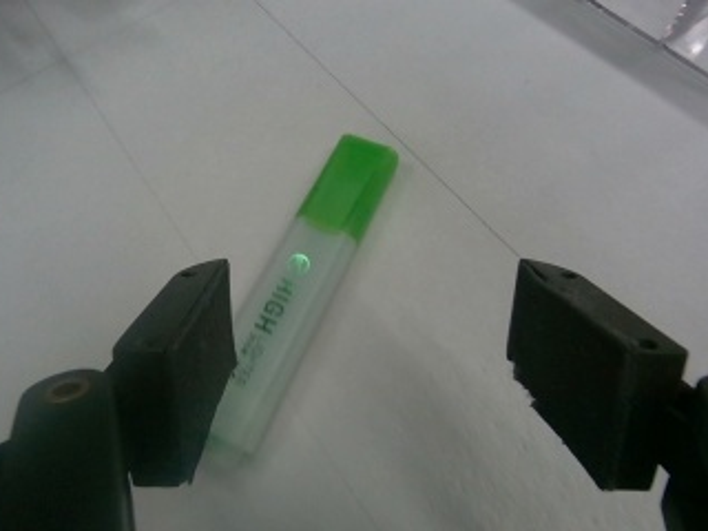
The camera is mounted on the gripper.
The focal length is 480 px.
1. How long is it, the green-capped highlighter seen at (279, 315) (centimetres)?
11.5 centimetres.
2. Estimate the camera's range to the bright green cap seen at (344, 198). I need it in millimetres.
165 millimetres.
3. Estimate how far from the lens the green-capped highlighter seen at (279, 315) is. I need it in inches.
5.9 inches.
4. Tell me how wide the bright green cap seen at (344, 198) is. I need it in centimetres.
2.2 centimetres.
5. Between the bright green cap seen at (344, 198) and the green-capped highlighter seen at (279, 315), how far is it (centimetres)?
4.6 centimetres.
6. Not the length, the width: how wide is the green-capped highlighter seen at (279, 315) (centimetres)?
2.3 centimetres.
